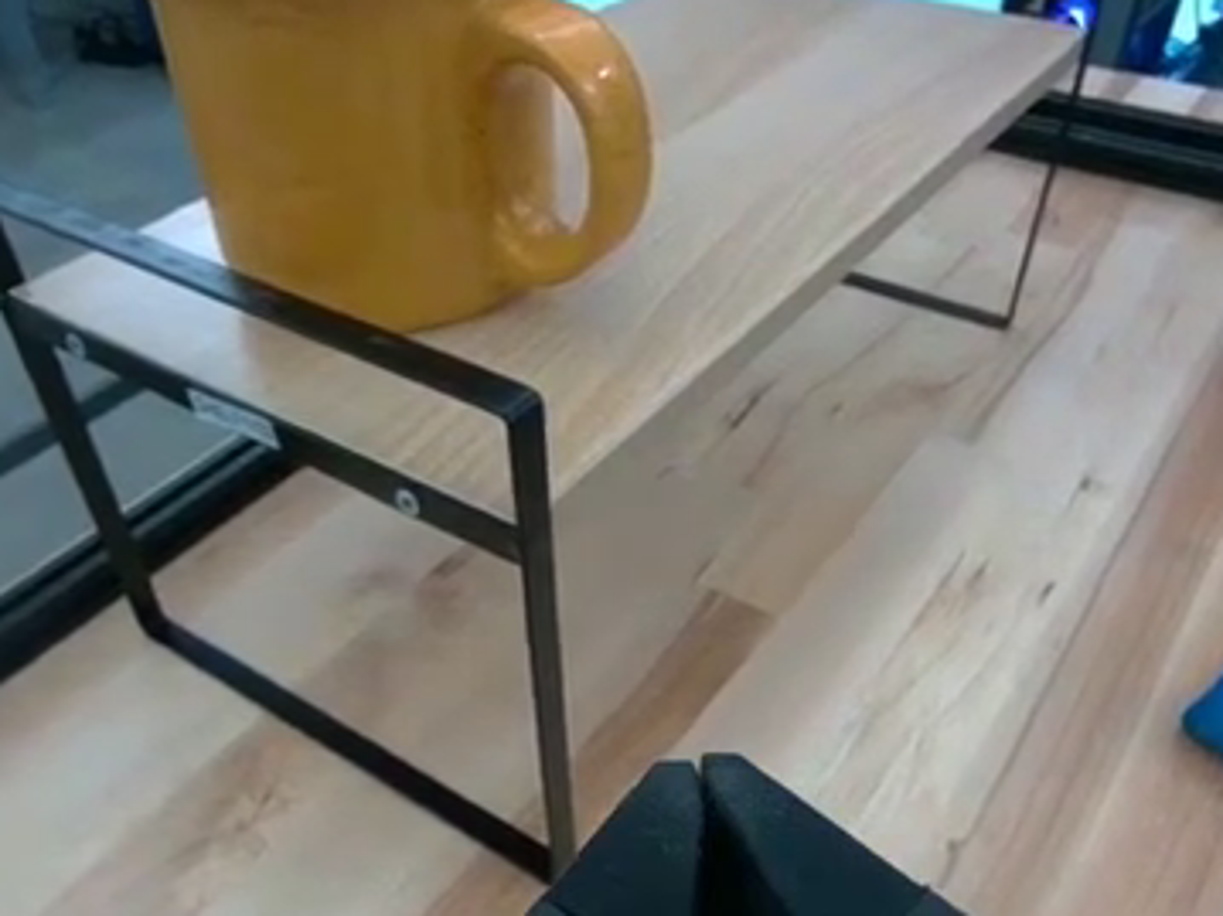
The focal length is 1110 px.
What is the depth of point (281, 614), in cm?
44.2
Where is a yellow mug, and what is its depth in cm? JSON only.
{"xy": [369, 131], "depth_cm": 26.2}
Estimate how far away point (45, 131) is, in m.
2.939
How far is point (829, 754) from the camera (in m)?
0.388
